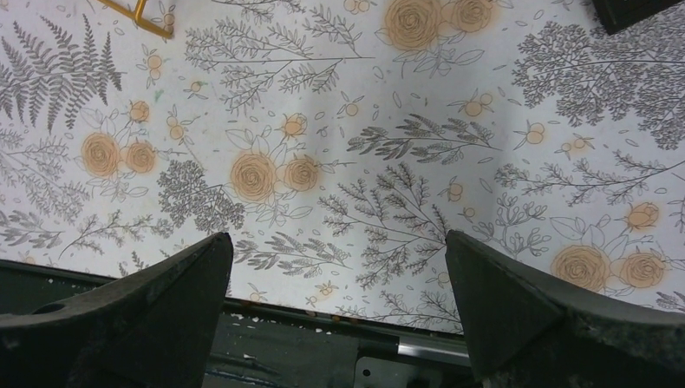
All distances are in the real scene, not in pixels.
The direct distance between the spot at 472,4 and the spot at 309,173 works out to 17.0 centimeters.
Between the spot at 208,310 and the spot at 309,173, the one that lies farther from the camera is the spot at 309,173.
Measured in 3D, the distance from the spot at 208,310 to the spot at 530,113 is 24.7 centimeters.
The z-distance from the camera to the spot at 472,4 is 26.4 centimeters.
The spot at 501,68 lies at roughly 26.6 centimeters from the camera.
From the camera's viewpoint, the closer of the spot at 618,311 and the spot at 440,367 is the spot at 618,311.
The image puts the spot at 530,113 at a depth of 26.6 centimeters.
